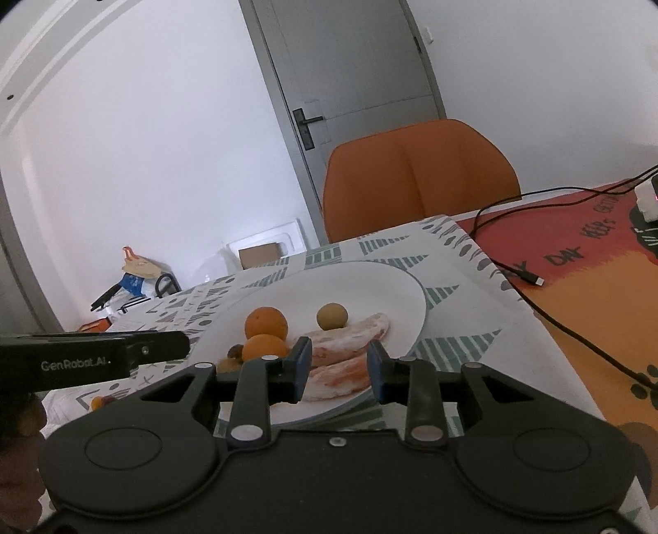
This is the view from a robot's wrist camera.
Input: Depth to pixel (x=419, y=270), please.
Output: 33.7 cm.
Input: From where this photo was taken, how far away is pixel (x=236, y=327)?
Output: The depth is 29.2 cm.
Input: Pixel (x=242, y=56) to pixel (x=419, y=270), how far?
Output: Around 165.9 cm.
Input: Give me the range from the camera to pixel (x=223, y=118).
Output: 146.7 cm from the camera.
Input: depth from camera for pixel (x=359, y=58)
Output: About 134.7 cm.
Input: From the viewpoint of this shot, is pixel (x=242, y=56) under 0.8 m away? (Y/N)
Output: N.
